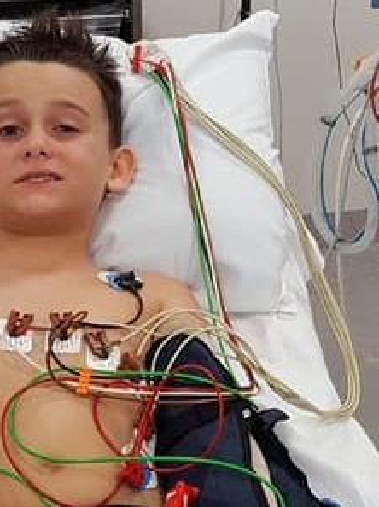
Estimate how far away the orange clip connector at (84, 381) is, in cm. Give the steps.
Edge pixels: (85, 367), (81, 396)
True size ≈ 3.4 cm
Size in the image = √((85 − 81)² + (396 − 367)²) = 29 px
Focal length ≈ 910 px
Depth = focal length × true size / size in the image = 910 × 3.4 / 29 = 106.7 cm
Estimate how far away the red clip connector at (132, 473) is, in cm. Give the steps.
Edge pixels: (134, 461), (135, 488)
True size ≈ 3.2 cm
Size in the image = √((135 − 134)² + (488 − 461)²) = 27 px
Depth = focal length × true size / size in the image = 910 × 3.2 / 27 = 107.9 cm
